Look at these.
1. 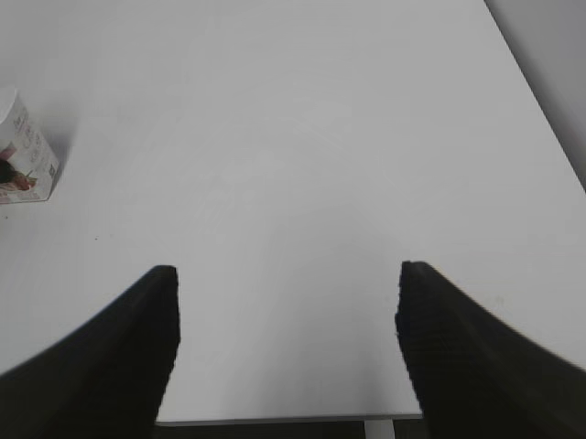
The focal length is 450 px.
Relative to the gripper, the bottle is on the left.
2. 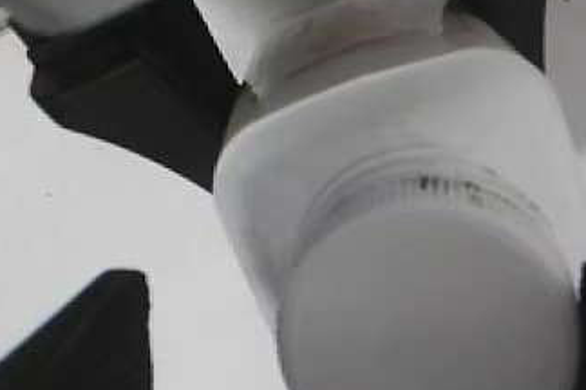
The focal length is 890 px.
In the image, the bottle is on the right.
